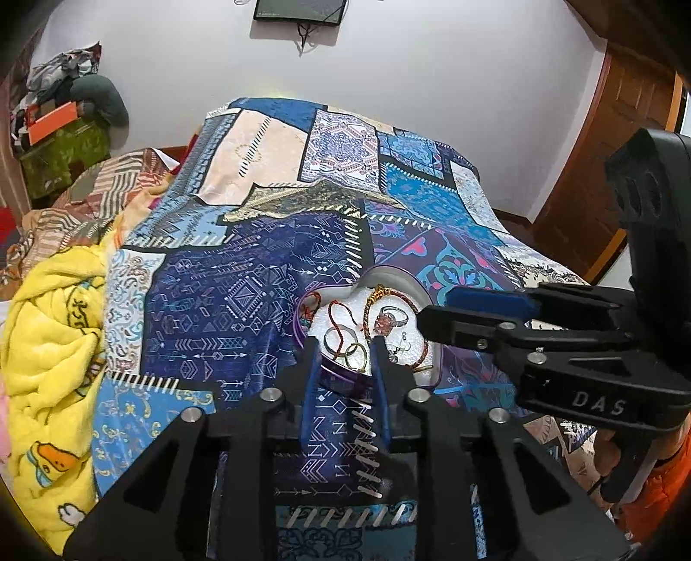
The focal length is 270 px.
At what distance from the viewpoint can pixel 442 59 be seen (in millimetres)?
980

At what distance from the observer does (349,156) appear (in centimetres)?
54.5

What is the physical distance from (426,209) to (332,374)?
422 mm

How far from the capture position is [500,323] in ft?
0.309

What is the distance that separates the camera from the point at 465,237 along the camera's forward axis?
12.62 inches

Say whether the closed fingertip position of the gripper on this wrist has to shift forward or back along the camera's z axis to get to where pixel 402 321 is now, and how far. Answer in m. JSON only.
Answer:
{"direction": "forward", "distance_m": 0.051}

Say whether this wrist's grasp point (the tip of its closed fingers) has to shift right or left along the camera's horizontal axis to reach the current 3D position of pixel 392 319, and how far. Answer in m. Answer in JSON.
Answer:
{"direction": "right", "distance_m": 0.032}

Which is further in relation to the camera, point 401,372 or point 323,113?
point 323,113

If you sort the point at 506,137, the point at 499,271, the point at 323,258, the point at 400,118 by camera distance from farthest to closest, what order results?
the point at 506,137, the point at 400,118, the point at 499,271, the point at 323,258

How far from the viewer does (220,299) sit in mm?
186

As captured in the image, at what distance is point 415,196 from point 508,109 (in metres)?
1.424

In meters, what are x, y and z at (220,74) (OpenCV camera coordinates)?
(-0.614, -0.992, 0.897)

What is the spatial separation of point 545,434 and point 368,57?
1472 millimetres

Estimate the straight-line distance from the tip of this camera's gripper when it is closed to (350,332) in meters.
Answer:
0.039

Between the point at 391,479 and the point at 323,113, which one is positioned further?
the point at 323,113

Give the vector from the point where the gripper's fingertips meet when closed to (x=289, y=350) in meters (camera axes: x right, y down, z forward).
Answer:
(-0.038, 0.014, 0.039)

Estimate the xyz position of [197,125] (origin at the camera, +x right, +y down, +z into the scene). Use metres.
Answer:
(-0.781, -0.799, 1.063)

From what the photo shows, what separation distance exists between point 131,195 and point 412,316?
0.801 meters

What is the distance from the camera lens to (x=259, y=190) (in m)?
0.406

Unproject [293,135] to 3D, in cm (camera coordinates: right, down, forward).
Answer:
(-11.8, -31.5, 51.9)

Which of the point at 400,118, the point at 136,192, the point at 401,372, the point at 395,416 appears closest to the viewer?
the point at 395,416

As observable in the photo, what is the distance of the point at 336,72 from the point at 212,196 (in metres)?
1.123

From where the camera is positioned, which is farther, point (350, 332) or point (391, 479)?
point (350, 332)

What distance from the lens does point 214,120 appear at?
1.449ft

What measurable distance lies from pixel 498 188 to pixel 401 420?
6.802ft

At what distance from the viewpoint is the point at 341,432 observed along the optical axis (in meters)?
0.140

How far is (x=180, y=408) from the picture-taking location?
0.508 ft
